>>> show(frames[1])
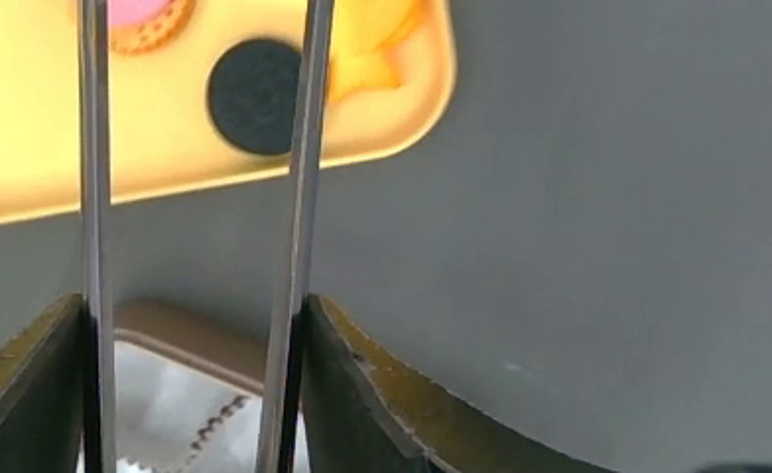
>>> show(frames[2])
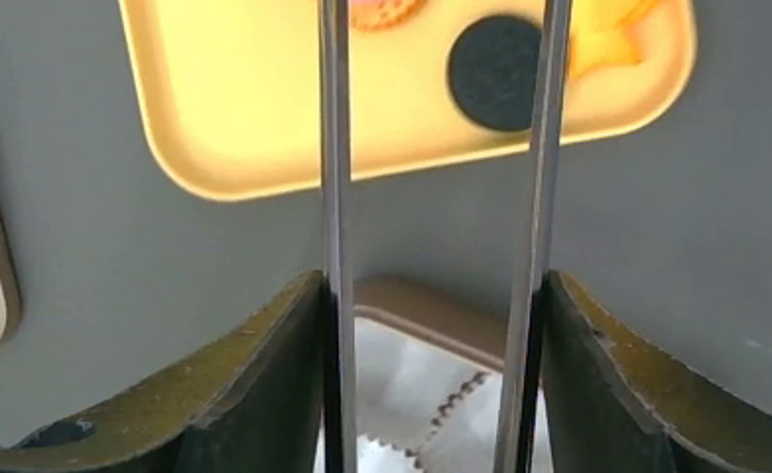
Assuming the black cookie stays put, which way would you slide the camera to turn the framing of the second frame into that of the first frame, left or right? right
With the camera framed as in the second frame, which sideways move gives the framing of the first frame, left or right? right
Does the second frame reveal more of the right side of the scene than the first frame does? no
